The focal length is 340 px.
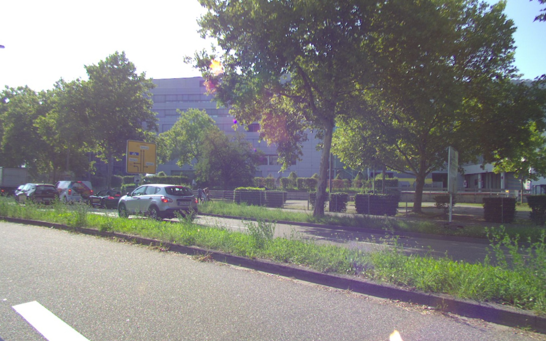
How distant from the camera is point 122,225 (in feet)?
31.9

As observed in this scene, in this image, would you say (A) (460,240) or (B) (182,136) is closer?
(A) (460,240)

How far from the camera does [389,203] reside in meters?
22.2

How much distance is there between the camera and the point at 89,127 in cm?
3368

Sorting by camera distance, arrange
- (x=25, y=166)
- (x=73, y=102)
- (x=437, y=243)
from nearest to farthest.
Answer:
1. (x=437, y=243)
2. (x=73, y=102)
3. (x=25, y=166)

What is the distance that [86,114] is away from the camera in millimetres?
31289

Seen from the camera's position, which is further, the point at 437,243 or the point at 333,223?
the point at 333,223

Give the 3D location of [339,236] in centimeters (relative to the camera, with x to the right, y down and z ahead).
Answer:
(223, 213, 1141)

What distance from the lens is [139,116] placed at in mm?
33557

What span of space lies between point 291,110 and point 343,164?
7.20 metres

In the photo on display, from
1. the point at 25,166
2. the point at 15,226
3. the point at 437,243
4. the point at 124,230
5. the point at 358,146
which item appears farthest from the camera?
the point at 25,166

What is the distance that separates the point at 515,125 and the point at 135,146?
2677 cm

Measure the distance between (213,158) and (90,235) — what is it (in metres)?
34.9

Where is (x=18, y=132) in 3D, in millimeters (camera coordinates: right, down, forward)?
(-28550, -4133, 38828)

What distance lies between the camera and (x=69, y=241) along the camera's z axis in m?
8.82

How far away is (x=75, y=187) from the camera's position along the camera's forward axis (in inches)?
1066

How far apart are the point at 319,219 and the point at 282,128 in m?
6.30

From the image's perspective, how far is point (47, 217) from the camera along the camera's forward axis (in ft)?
40.1

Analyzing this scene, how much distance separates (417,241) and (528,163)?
3560 cm

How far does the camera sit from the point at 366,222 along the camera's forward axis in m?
13.9

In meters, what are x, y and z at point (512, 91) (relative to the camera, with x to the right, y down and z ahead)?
(15.55, -4.98, 22.40)

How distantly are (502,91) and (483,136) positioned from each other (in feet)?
18.4

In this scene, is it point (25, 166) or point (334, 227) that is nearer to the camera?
point (334, 227)
